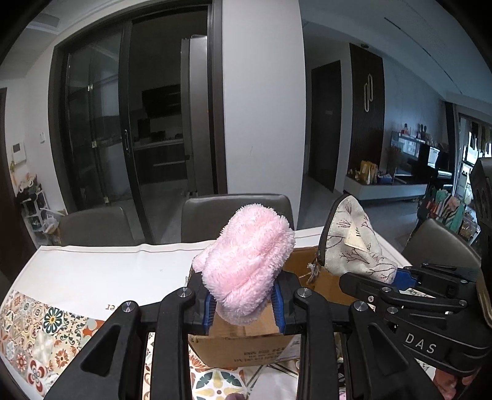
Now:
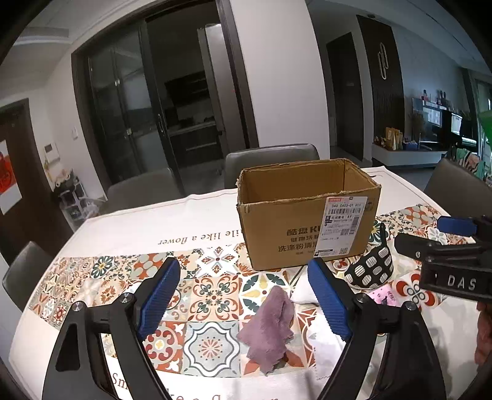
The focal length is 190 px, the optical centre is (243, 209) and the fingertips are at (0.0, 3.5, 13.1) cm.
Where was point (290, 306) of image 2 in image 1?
out of view
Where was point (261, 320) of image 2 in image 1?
out of view
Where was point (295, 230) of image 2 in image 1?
[253, 352]
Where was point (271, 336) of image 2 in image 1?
out of view
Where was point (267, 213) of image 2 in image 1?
[220, 345]
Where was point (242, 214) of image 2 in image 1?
[190, 342]
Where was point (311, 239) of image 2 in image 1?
[273, 354]
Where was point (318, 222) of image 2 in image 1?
[282, 346]
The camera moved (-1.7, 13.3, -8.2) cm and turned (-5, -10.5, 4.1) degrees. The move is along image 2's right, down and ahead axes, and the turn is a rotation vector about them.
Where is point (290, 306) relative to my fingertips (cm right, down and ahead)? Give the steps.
In image 1: out of view, so can't triangulate
Depth by eye: about 26.4 cm
Right of the camera: about 7.3 cm
Down from the camera: about 15.3 cm
Offset = (right, down, depth) - fingertips = (7.3, 15.3, 26.4) - (0.0, 3.5, 13.1) = (7.3, 11.8, 13.3) cm
Is that point where the fingertips would close? no
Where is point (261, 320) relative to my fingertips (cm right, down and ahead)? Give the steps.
In image 1: out of view, so can't triangulate
Depth by eye: about 21.9 cm
Right of the camera: about 2.3 cm
Down from the camera: about 14.7 cm
Offset = (right, down, depth) - fingertips = (2.3, 14.7, 21.9) - (0.0, 3.5, 13.1) = (2.3, 11.2, 8.8) cm
Is that point where the fingertips would close? no
